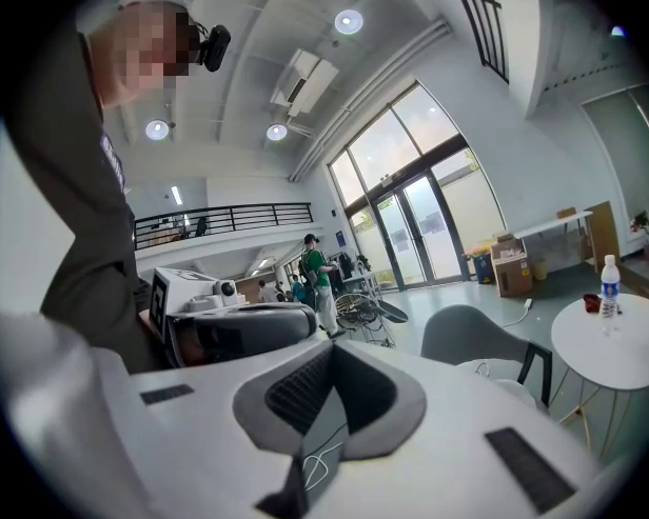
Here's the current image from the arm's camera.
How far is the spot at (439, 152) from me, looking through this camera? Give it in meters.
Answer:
Around 2.35 meters
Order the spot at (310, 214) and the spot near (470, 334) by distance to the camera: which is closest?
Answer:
The spot near (470, 334)
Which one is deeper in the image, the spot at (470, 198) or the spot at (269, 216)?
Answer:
The spot at (269, 216)
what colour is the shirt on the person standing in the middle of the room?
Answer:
The shirt is green.
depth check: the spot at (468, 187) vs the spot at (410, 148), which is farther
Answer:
The spot at (410, 148)
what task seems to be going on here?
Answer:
Unclear, maybe someone handling white equipment
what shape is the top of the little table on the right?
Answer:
The tabletop is round.
